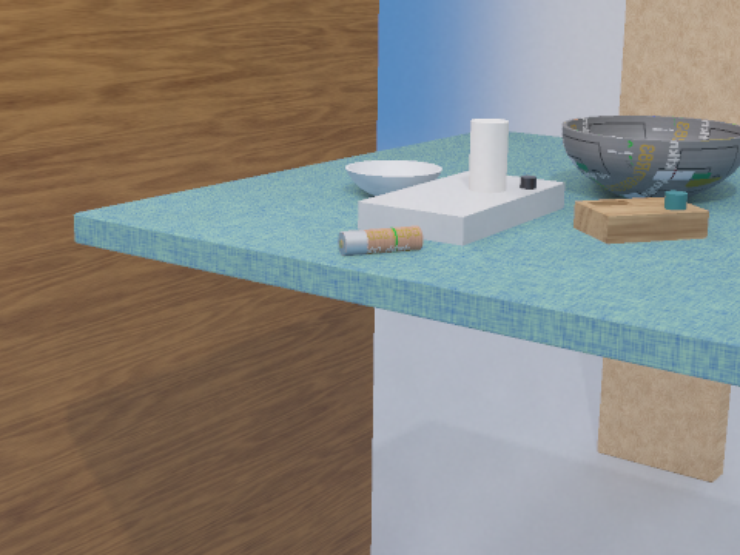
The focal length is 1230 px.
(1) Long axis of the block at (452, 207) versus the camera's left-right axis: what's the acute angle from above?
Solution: roughly 56 degrees
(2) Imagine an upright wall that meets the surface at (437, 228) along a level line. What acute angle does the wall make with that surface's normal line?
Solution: roughly 90 degrees
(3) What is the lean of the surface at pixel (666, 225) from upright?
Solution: roughly 0 degrees
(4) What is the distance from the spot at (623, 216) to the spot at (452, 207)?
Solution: roughly 0.151 meters
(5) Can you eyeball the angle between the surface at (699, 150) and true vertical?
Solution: roughly 6 degrees
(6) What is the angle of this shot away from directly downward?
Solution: roughly 75 degrees
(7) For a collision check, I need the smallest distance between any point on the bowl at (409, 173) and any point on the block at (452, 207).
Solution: roughly 0.016 meters
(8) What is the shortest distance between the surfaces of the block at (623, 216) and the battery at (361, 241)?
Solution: roughly 0.169 meters
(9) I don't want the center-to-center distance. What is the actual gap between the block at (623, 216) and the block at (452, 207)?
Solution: roughly 0.047 meters
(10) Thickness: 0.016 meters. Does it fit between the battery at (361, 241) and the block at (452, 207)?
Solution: yes
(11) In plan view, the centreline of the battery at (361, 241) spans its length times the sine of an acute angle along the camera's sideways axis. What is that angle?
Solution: roughly 68 degrees
